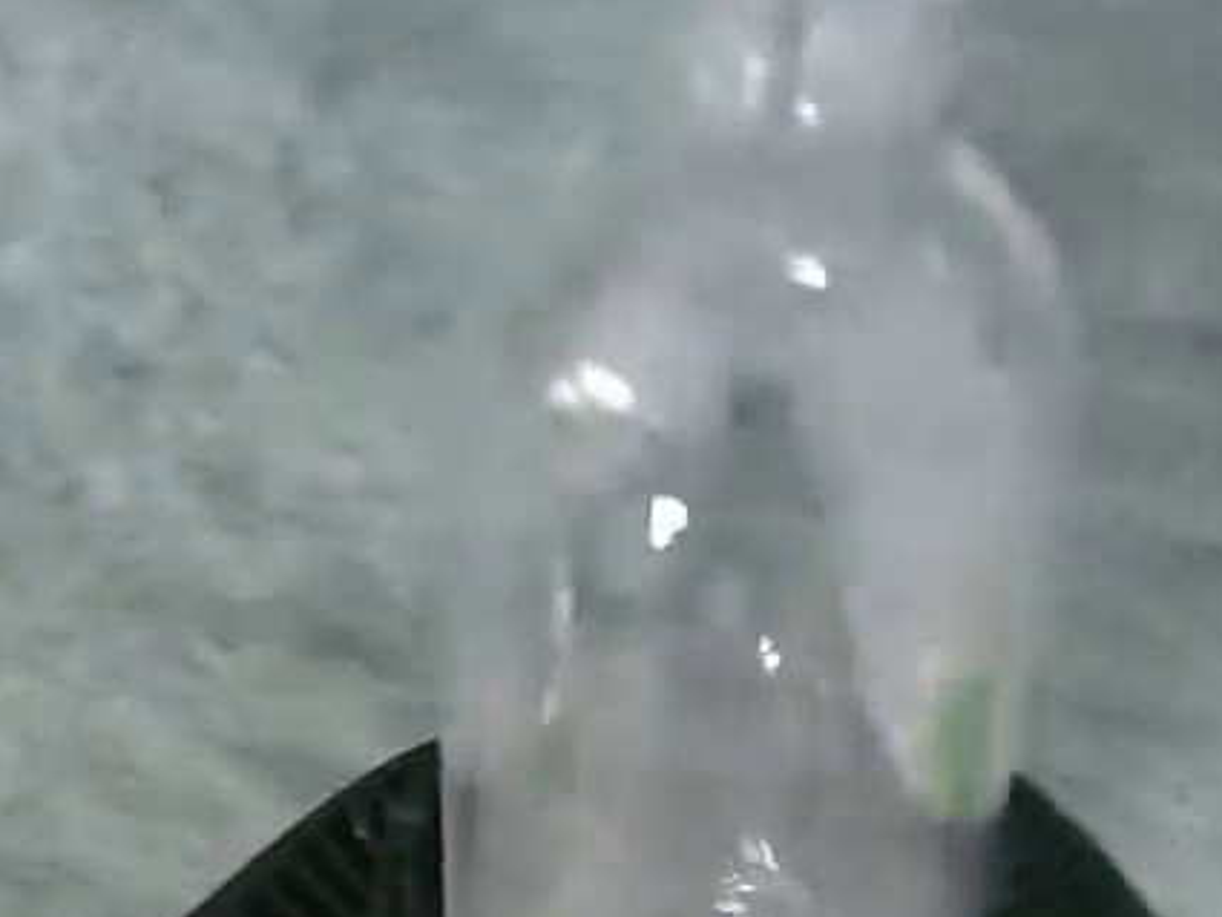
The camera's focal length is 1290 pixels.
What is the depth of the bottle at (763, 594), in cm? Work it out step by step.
Real size: about 5.3 cm
Edges: (457, 552), (1032, 631)
Size in pixels = sqrt((1032 - 457)^2 + (631 - 552)^2) = 580 px
Distance = focal length * real size / size in pixels = 1290 * 5.3 / 580 = 11.8 cm
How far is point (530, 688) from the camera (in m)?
0.12
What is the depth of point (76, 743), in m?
0.13
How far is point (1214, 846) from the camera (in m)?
0.13
